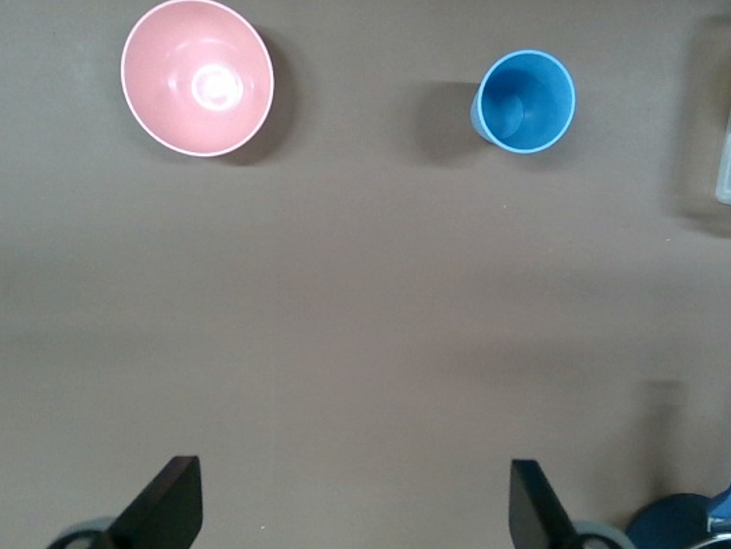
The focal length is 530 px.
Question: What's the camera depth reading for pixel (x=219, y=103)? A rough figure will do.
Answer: About 0.53 m.

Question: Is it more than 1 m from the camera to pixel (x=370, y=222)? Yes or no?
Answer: No.

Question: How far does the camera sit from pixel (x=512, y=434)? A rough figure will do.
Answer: About 0.61 m.

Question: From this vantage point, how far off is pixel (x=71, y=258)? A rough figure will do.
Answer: About 0.57 m.

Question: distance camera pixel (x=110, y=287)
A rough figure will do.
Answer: About 0.58 m.

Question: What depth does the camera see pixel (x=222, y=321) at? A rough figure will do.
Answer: About 0.59 m.

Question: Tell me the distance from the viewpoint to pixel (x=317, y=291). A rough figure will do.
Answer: About 0.58 m.

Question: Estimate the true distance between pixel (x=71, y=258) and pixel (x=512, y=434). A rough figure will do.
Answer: About 0.53 m.

